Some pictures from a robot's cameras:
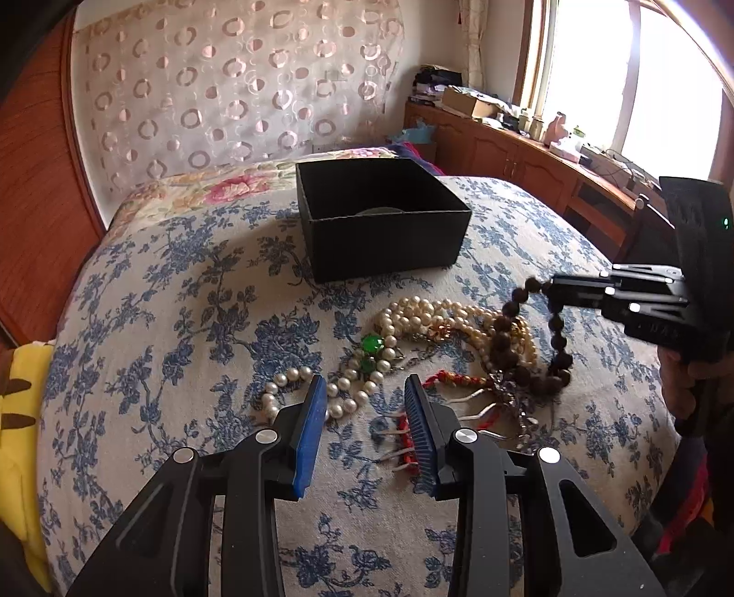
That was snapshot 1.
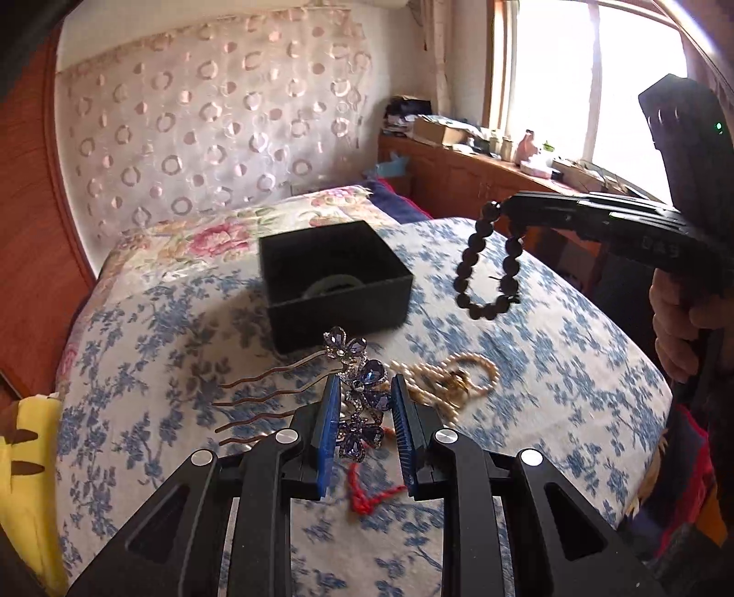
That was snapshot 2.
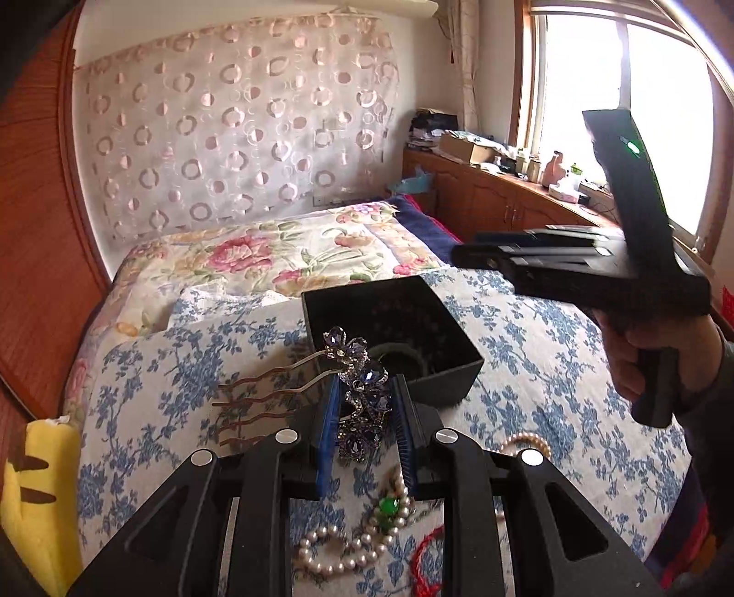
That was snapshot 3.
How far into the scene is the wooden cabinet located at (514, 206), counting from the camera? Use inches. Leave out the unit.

50.8

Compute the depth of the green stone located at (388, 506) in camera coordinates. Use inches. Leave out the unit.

6.3

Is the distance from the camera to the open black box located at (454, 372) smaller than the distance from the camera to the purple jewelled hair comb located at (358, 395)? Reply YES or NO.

NO

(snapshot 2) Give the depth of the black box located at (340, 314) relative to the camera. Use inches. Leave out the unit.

9.3

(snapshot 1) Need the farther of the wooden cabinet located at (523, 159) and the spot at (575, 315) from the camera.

wooden cabinet located at (523, 159)

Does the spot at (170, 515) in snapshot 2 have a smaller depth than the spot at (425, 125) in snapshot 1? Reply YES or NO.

YES

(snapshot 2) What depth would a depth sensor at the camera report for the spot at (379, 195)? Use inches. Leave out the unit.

53.0

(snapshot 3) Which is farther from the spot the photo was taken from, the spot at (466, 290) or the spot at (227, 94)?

spot at (227, 94)

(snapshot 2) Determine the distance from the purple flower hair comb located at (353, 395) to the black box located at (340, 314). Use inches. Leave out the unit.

4.9

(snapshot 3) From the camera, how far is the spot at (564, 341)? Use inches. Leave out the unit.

12.0

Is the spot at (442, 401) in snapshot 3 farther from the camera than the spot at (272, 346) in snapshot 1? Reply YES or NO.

YES

